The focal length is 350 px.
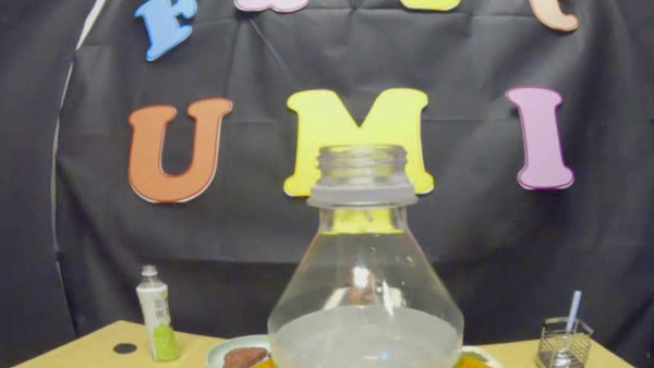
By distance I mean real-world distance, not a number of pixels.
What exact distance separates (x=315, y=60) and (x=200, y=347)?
81.9 cm

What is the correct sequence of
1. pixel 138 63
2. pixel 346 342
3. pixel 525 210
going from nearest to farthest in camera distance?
pixel 346 342, pixel 525 210, pixel 138 63

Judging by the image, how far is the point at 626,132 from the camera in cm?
68.8

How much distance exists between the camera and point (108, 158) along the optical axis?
85.6 cm

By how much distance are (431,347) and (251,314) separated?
0.769 m

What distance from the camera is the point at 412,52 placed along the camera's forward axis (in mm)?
823

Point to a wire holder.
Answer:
(565, 347)

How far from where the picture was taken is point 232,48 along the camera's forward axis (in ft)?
2.892

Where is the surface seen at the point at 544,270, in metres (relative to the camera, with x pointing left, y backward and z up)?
(-0.506, -0.684, -0.224)

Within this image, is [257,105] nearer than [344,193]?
No

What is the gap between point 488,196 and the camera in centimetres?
72.9

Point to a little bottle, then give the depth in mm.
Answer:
[157, 315], 564 mm

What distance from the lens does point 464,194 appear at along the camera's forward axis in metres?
0.738

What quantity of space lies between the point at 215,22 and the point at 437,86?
67.5 cm

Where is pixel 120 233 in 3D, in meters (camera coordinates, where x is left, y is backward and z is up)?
(0.570, -0.830, -0.136)

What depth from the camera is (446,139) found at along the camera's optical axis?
0.770 metres

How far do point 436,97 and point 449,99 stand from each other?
3.2cm

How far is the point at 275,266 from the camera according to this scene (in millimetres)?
769

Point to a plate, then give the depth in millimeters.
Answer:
(217,362), 542 millimeters

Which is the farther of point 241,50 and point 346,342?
point 241,50
